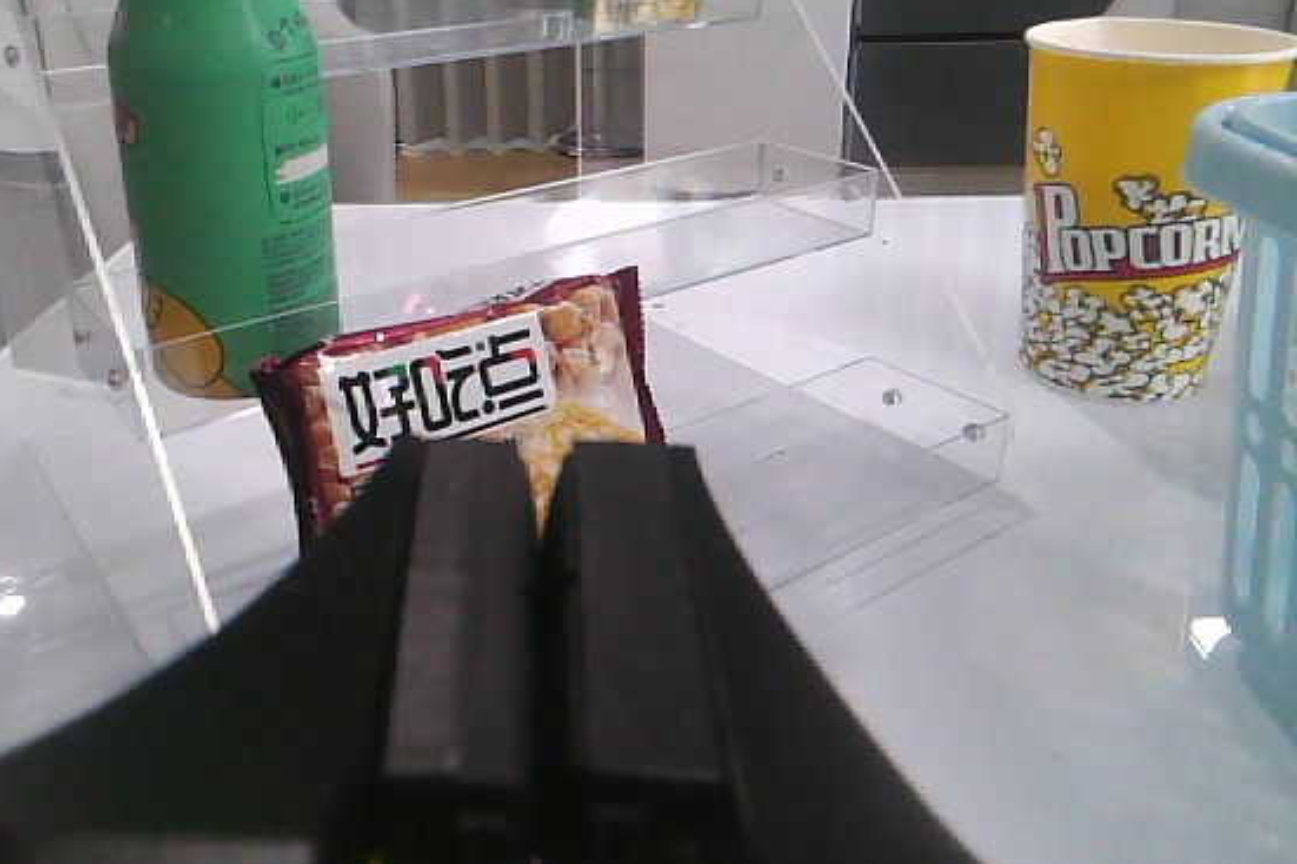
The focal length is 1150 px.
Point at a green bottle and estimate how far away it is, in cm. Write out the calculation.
Position in the image: (217, 88)
Opposite edges: (110, 81), (316, 53)
Size in the image = √((316 − 110)² + (81 − 53)²) = 208 px
True size ≈ 6.3 cm
Distance from the camera = focal length × true size ÷ size in the image = 1150 × 6.3 ÷ 208 = 34.8 cm
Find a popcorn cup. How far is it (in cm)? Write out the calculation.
Position in the image: (1133, 255)
Opposite edges: (1147, 401), (1162, 20)
Size in the image = √((1162 − 1147)² + (401 − 20)²) = 381 px
True size ≈ 19.7 cm
Distance from the camera = focal length × true size ÷ size in the image = 1150 × 19.7 ÷ 381 = 59.5 cm
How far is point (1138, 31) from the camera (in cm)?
60.5
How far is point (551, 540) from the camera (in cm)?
10.3
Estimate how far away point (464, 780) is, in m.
0.071
